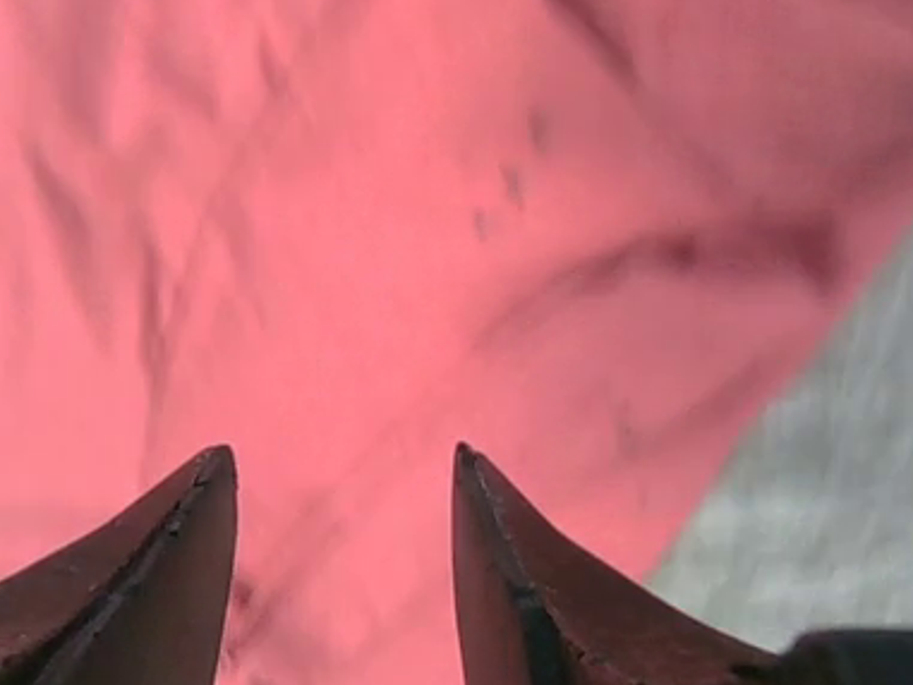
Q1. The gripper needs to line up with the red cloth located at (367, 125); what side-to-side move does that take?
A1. right: 0.3 cm

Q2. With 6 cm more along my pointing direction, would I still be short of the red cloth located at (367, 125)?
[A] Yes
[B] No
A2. [A]

